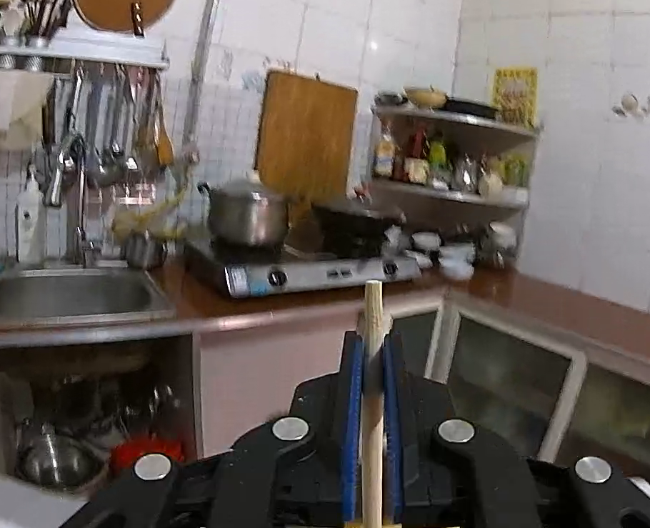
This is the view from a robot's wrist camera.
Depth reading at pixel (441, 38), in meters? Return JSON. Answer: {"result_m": 1.97}
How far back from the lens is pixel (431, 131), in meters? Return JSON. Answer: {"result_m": 1.86}
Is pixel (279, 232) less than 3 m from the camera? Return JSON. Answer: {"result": true}
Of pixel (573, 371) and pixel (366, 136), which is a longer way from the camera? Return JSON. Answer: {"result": "pixel (366, 136)"}
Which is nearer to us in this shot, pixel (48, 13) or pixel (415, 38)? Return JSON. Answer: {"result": "pixel (48, 13)"}
